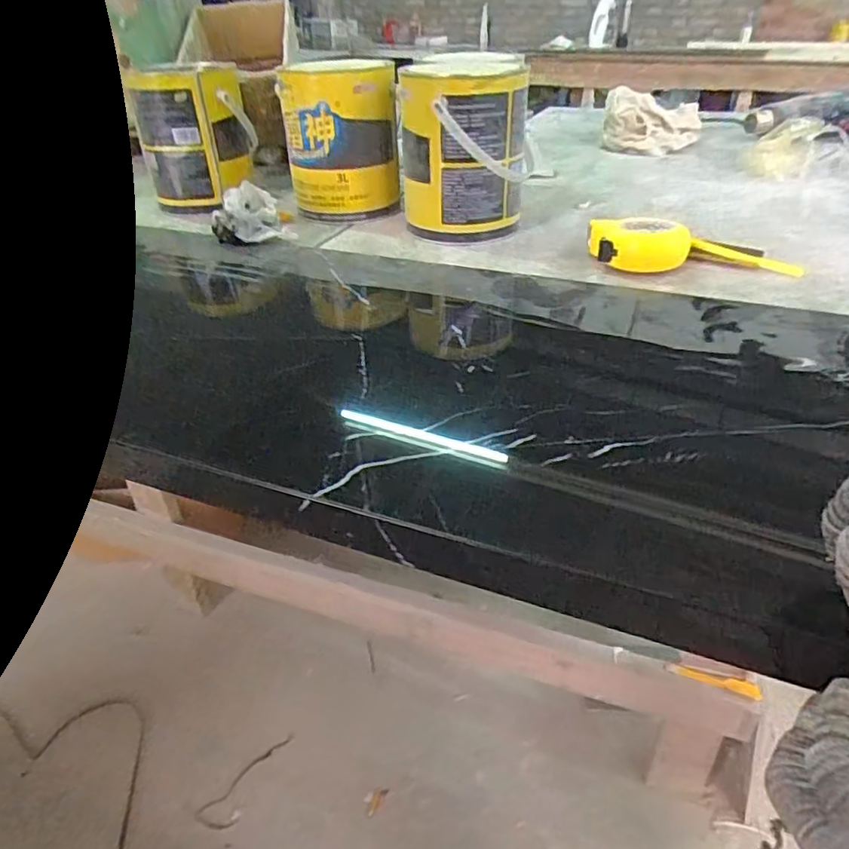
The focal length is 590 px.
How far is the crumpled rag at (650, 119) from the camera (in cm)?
107.2
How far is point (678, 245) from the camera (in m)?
0.579
